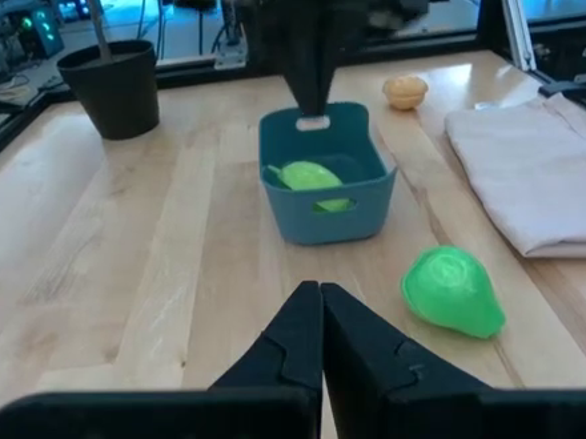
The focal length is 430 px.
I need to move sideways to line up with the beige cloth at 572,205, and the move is 21 cm right.
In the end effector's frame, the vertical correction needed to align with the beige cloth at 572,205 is 4 cm down.
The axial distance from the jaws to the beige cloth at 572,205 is 22 cm.
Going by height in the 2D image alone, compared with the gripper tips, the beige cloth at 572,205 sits higher.
